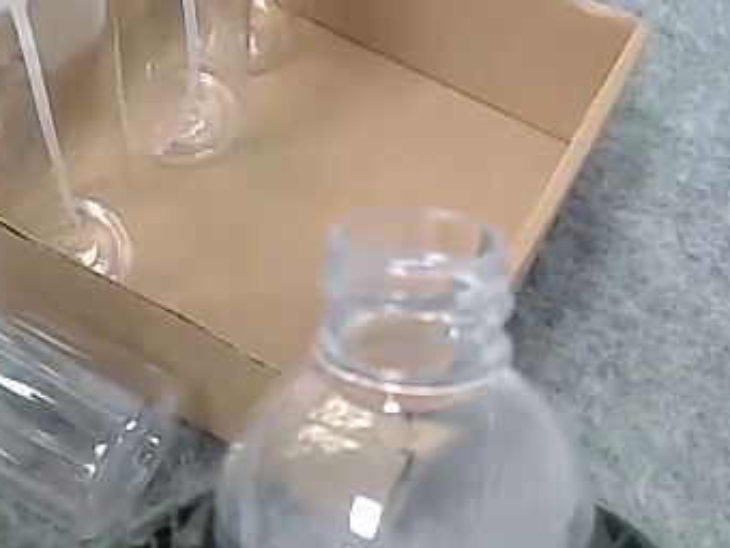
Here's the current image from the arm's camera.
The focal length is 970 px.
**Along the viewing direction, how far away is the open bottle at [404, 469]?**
11cm

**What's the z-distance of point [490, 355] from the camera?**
12cm

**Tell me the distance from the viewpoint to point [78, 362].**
24cm

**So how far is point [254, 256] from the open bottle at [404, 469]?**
18cm

